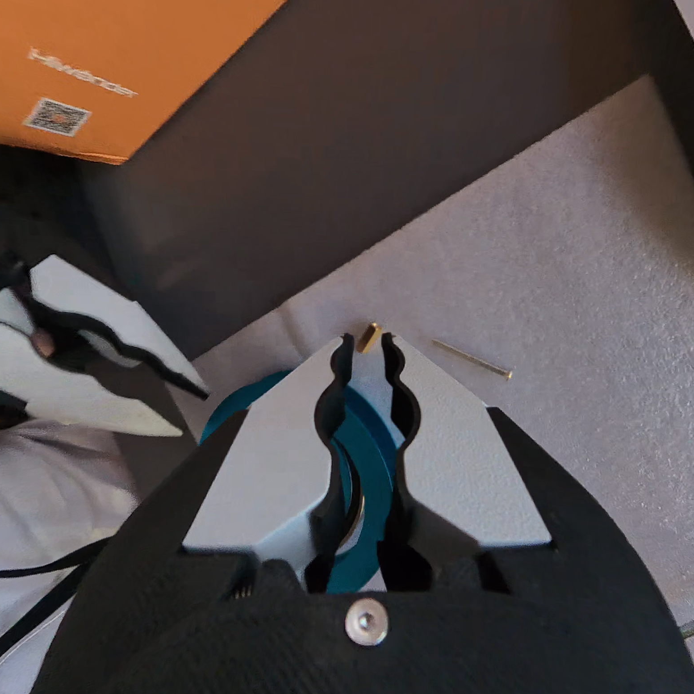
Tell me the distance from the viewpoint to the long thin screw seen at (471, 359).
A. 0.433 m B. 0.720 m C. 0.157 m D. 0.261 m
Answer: C. 0.157 m
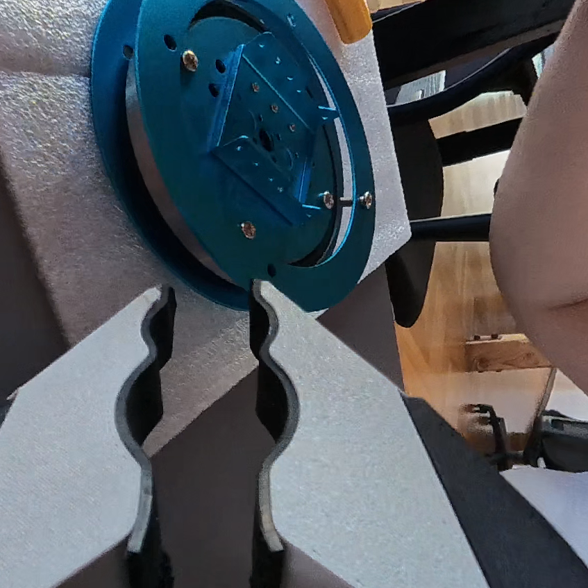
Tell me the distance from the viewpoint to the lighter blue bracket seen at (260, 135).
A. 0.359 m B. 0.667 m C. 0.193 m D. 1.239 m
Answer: C. 0.193 m
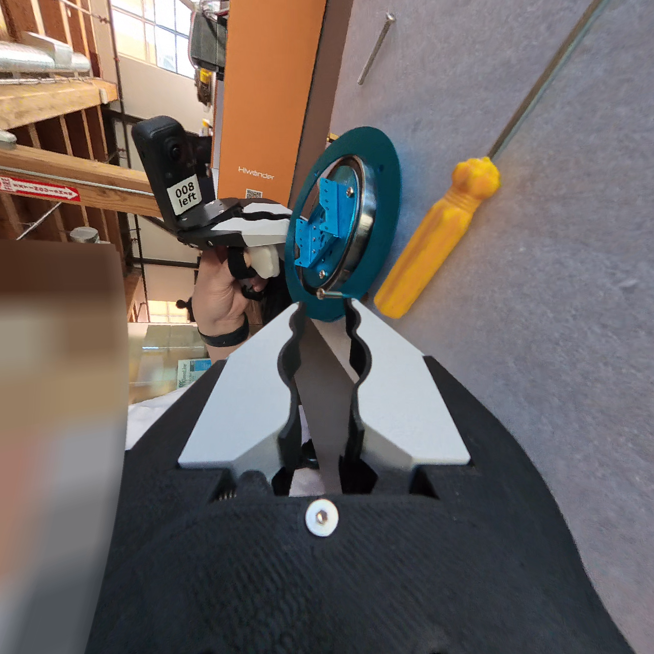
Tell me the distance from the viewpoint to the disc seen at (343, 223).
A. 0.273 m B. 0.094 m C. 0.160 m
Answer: C. 0.160 m
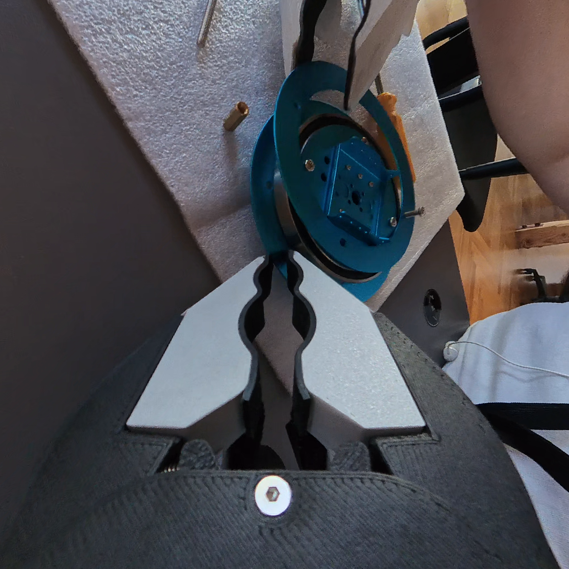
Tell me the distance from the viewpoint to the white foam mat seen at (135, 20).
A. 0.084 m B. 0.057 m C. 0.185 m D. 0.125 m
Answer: D. 0.125 m
